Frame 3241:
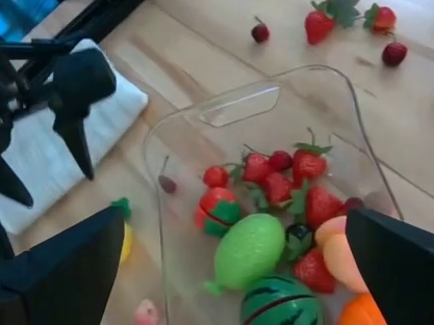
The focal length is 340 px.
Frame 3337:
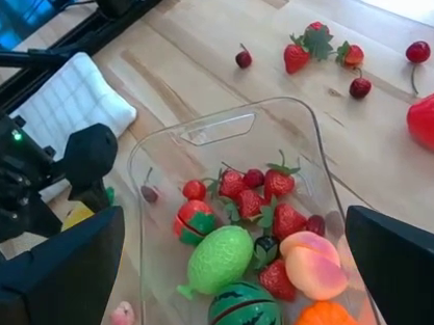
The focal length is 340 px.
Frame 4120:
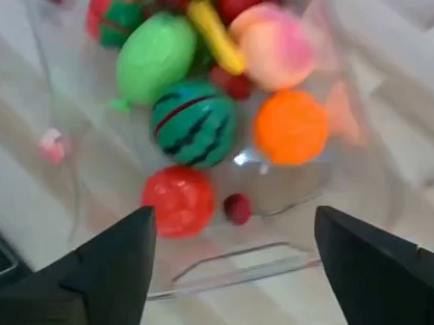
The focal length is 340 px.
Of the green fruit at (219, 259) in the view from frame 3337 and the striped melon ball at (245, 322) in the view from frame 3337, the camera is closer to the striped melon ball.
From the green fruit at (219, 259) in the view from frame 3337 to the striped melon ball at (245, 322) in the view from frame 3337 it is 6.1 centimetres.
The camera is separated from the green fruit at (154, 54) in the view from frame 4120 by 23.0 centimetres.
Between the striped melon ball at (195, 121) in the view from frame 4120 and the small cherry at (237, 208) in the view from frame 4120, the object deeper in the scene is the small cherry.
